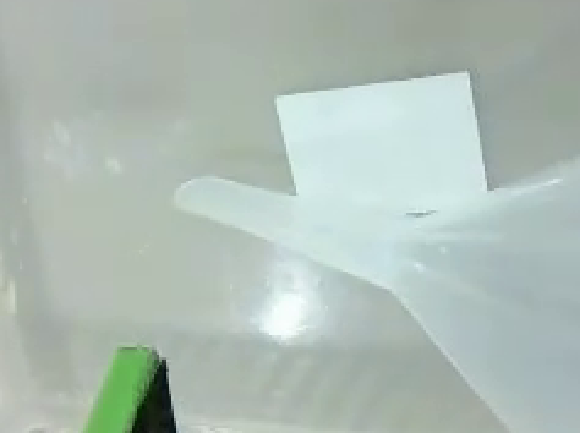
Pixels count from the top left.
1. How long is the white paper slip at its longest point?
51 millimetres
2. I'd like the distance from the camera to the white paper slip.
227 millimetres
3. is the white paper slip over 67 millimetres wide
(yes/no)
no
